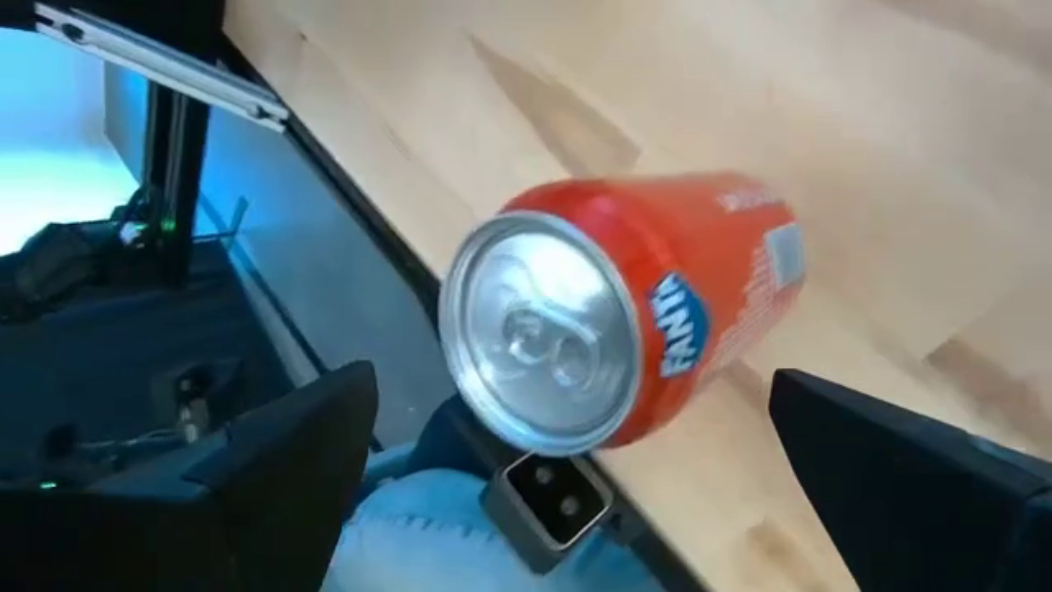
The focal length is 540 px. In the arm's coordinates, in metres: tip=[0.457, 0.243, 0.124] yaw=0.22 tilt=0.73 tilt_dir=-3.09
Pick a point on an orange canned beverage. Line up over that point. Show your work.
Orange canned beverage: at (625, 305)
Going straight down, the gripper lands at: (597, 381)
Gap right in the image ≈ 0.006 m
Gap up in the image ≈ 0.018 m
Image right, in the arm's axes = (cos(yaw), sin(yaw)) = (cos(0.22), sin(0.22)) = (0.976, 0.218)
Image up, in the arm's axes = (-sin(yaw), cos(yaw)) = (-0.218, 0.976)
Move = gap right * image right + gap up * image up = 0.006 * (0.976, 0.218) + 0.018 * (-0.218, 0.976) = (0.002, 0.019) m
New position = tip + move = (0.457, 0.243) + (0.002, 0.019) = (0.459, 0.262) m
Length of the move = sqrt(0.002^2 + 0.019^2) = 0.019 m
Lined up before moving (within 0.02 m)? 0.019 < 0.02, so yes
